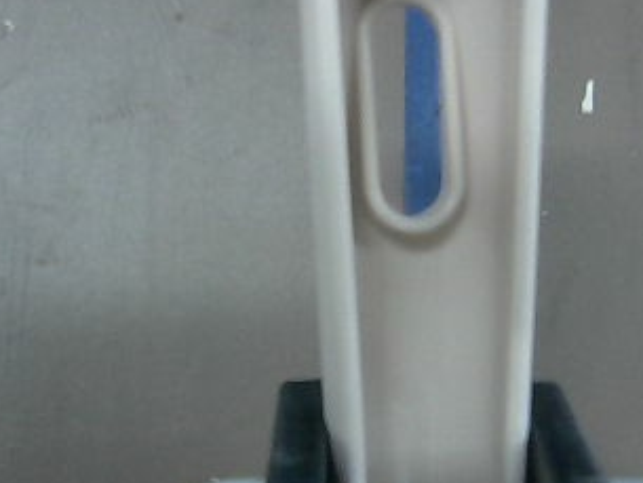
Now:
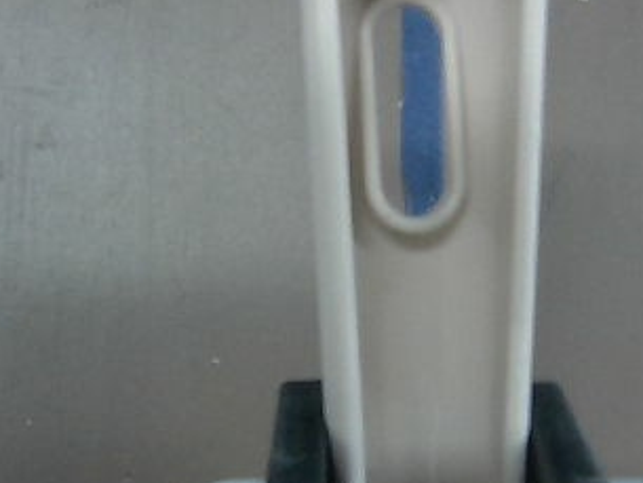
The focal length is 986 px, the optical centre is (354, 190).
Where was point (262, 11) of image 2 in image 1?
[265, 125]
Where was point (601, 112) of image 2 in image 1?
[606, 227]
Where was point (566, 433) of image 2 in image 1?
on the gripper
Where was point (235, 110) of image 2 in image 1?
[237, 226]
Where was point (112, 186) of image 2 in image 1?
[114, 303]
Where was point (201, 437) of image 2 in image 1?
out of view
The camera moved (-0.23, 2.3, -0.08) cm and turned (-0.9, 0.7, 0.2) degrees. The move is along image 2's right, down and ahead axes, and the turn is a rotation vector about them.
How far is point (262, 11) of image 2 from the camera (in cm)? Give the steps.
Match in image 1: (265, 125)
Lens distortion: small
Without the rotation = (265, 125) rotated by (0.9, -0.7, -0.2) degrees = (252, 110)
Disparity in y = 110 − 11 = 99 px
Pixels from centre = 110 − 190 = -80 px
Depth = (focal length × move down − pixels from centre × move ahead) ÷ disparity = (986 × 2.3 − (-80) × (-0.08)) ÷ 99 = (2267.8 − 6.4) ÷ 99 = 2261.4 ÷ 99 = 22.8 cm
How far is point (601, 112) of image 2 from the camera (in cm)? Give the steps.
Match in image 1: (606, 227)
Lens distortion: small
Without the rotation = (606, 227) rotated by (0.9, -0.7, -0.2) degrees = (593, 211)
Disparity in y = 211 − 112 = 99 px
Pixels from centre = 211 − 190 = 21 px
Depth = (focal length × move down − pixels from centre × move ahead) ÷ disparity = (986 × 2.3 − 21 × (-0.08)) ÷ 99 = (2267.8 − (-1.68)) ÷ 99 = 2269.48 ÷ 99 = 22.9 cm
